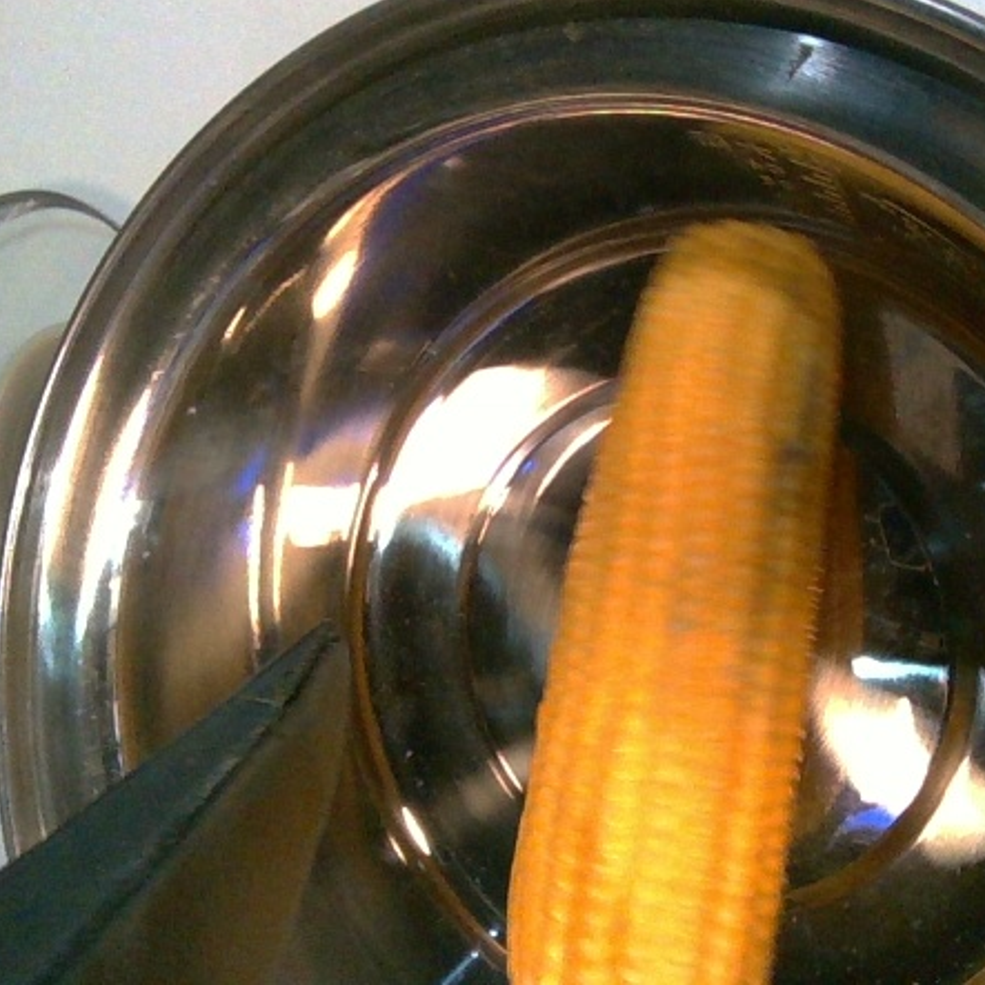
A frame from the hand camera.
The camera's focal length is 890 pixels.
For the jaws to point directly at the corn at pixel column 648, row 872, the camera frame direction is down.
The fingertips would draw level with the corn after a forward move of 2.1 cm.
